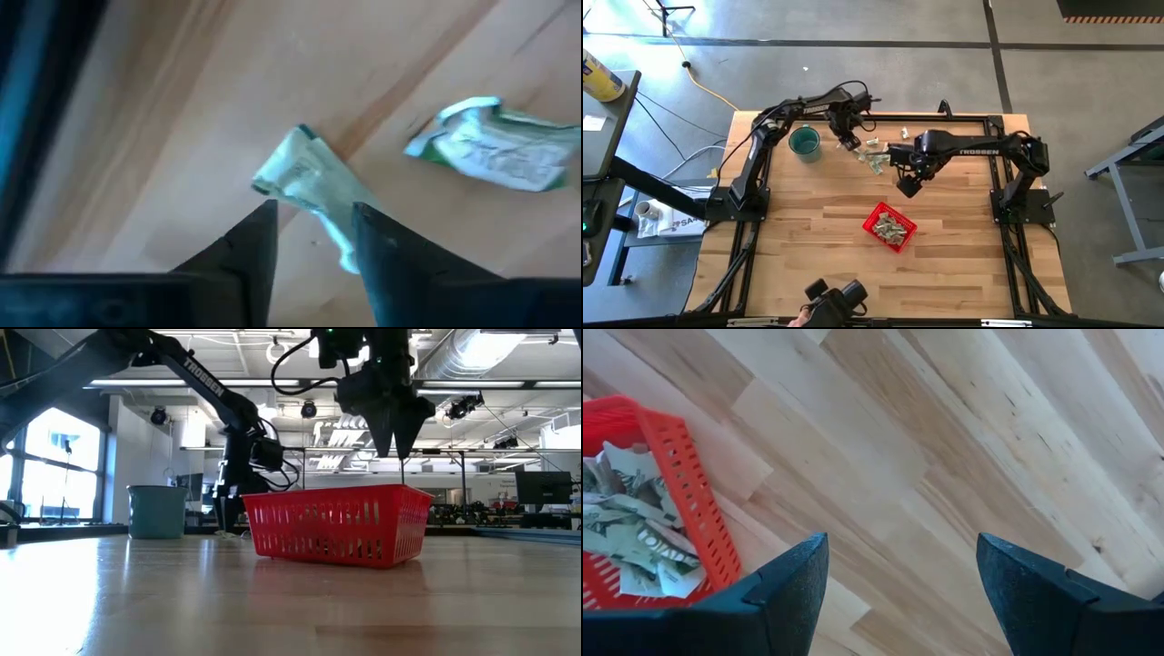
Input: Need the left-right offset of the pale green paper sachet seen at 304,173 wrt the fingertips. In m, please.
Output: 0.006 m to the left.
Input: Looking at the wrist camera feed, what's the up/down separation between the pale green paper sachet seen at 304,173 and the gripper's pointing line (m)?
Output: 0.016 m up.
